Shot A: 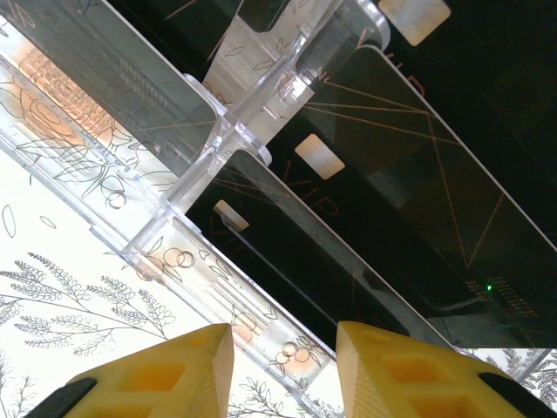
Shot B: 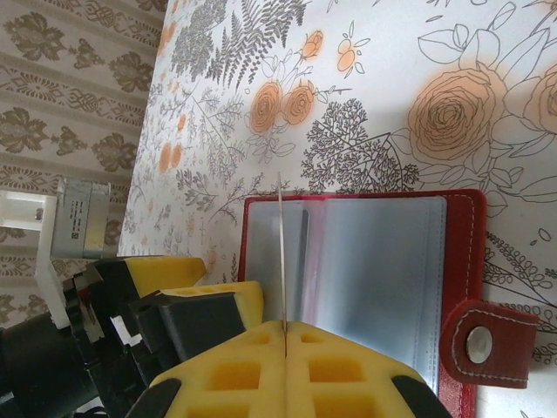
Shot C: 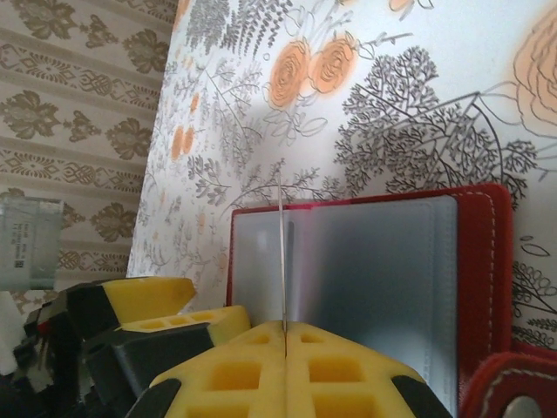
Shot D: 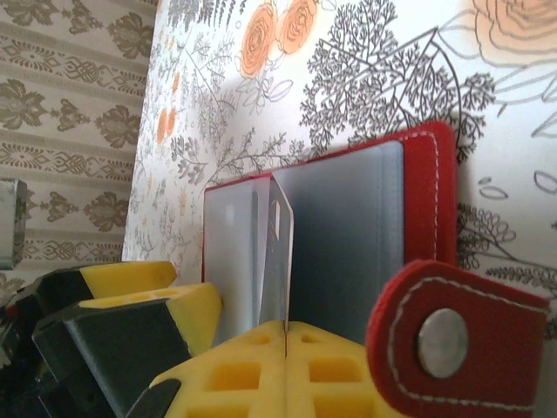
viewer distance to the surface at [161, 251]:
0.323 m
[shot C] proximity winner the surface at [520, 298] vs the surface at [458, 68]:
the surface at [520, 298]
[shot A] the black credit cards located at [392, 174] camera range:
0.074 m
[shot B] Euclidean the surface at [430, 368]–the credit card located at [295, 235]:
0.097 m
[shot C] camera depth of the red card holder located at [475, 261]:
0.091 m
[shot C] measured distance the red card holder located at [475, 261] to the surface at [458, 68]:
0.063 m
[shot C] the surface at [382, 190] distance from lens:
0.129 m
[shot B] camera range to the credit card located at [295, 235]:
0.199 m
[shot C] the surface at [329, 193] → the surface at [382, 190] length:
0.030 m
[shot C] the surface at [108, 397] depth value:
0.128 m
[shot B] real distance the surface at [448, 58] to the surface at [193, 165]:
0.262 m
